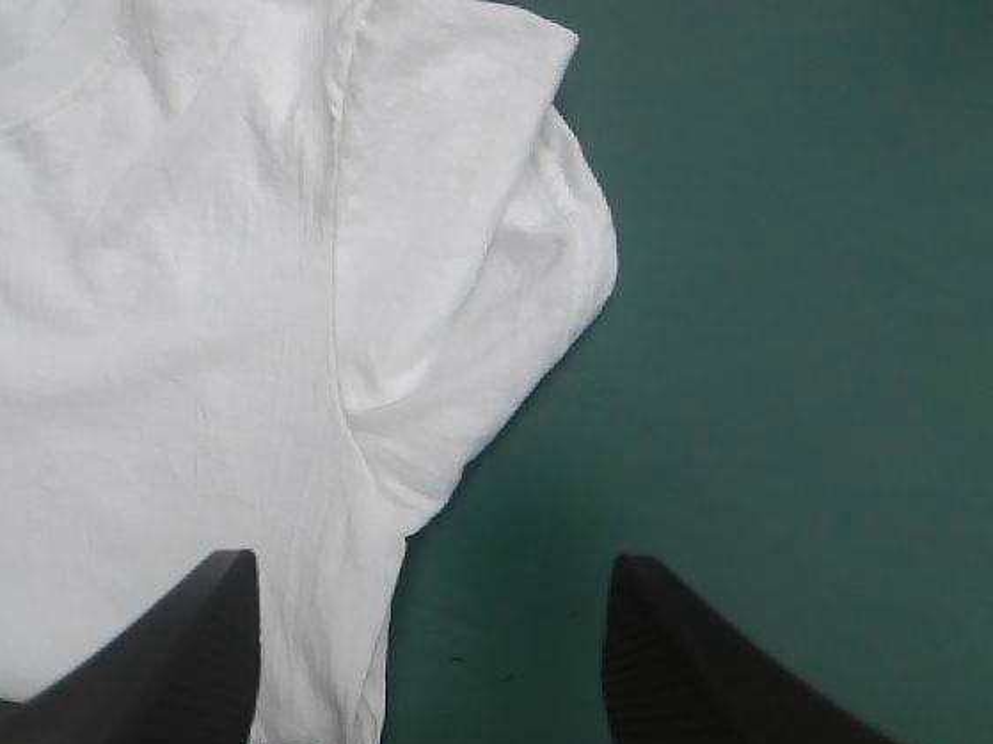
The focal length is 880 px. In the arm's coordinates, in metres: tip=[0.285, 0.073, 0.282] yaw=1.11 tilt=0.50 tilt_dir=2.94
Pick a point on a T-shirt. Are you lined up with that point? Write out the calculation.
T-shirt: at (217, 270)
Where the gripper would land: (496, 541)
Error right in the picture: about -0.106 m
Error up in the picture: about 0.099 m
Picture right, in the arm's axes = (cos(yaw), sin(yaw)) = (cos(1.11), sin(1.11)) = (0.445, 0.896)
Picture up, in the arm's axes = (-sin(yaw), cos(yaw)) = (-0.896, 0.445)
Move = error right * picture right + error up * picture up = -0.106 * (0.445, 0.896) + 0.099 * (-0.896, 0.445) = (-0.136, -0.051) m
Target = tip + move = (0.285, 0.073) + (-0.136, -0.051) = (0.149, 0.022) m
Distance to move = sqrt((-0.136)^2 + (-0.051)^2) = 0.145 m
Lined up (within 0.02 m)? 0.145 >= 0.02, so no
